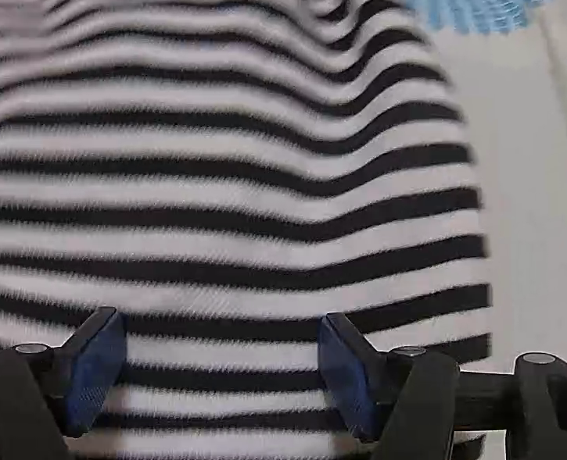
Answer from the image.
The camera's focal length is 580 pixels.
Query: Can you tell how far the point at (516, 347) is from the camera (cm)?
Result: It's 21.4 cm away.
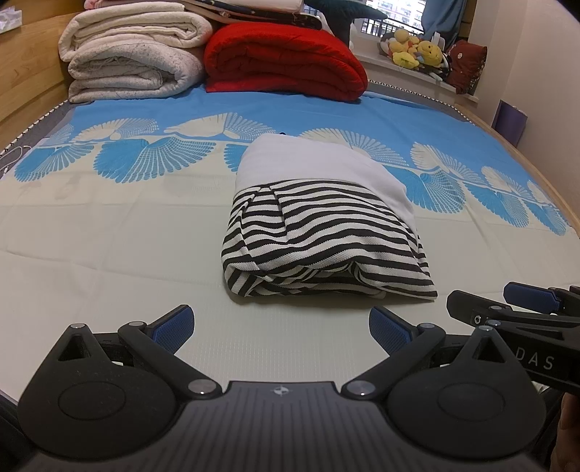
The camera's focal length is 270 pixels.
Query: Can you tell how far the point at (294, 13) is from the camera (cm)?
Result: It's 69.9 cm away.
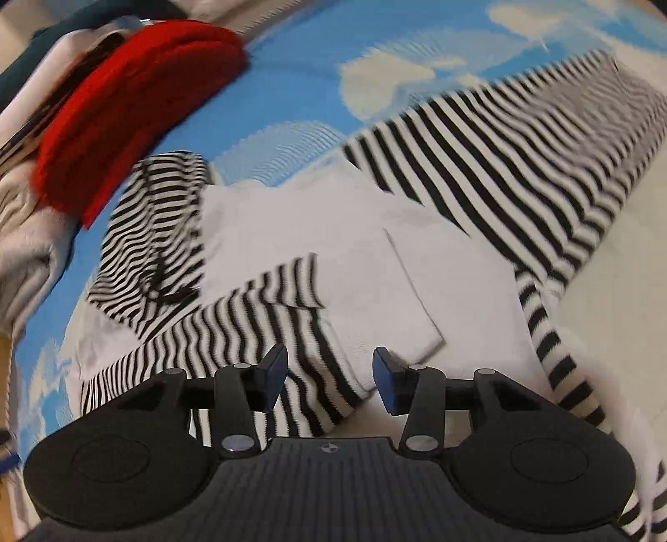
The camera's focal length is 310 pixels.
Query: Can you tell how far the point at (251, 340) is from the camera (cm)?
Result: It's 22.4 cm away.
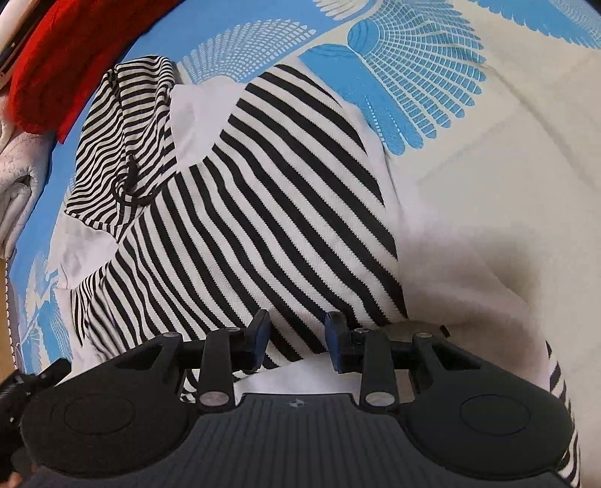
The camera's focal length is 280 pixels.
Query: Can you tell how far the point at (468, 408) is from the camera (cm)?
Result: It's 4.7 cm away.
